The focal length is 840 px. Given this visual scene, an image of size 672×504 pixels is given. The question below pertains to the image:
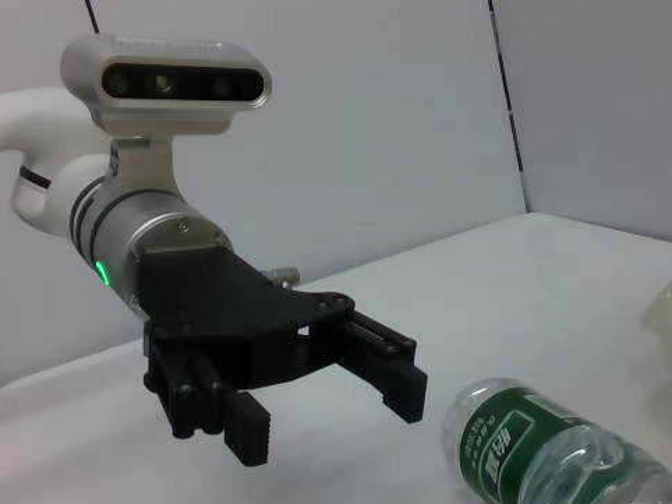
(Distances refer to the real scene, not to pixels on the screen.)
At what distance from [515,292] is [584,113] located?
214mm

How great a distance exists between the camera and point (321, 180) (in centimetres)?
90.6

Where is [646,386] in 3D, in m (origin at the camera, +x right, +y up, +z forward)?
(0.189, -0.082, 0.507)

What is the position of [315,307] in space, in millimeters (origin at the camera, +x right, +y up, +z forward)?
(-8, -23, 353)

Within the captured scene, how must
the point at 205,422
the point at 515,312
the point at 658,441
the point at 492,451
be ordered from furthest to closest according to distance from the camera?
the point at 515,312, the point at 658,441, the point at 492,451, the point at 205,422

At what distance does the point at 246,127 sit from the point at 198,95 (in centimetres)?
47.7

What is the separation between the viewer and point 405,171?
3.040 ft

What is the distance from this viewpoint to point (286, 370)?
13.41 inches

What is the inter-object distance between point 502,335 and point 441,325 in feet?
0.213

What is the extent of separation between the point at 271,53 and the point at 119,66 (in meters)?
0.501

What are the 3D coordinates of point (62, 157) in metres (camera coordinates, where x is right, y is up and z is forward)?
(-0.154, 0.054, 0.492)

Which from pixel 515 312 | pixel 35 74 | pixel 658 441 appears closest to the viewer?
pixel 658 441

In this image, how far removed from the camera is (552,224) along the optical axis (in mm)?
895

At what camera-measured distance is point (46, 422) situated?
696 millimetres

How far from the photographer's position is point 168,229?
15.98 inches

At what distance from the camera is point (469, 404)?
0.419m

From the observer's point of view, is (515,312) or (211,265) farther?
(515,312)

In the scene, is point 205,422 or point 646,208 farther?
point 646,208

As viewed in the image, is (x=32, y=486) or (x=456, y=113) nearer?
(x=32, y=486)

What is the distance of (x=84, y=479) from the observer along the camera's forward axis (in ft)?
1.894

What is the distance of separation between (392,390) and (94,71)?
0.188m

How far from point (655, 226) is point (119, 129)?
53.6 centimetres

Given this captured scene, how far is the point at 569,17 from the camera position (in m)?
0.793
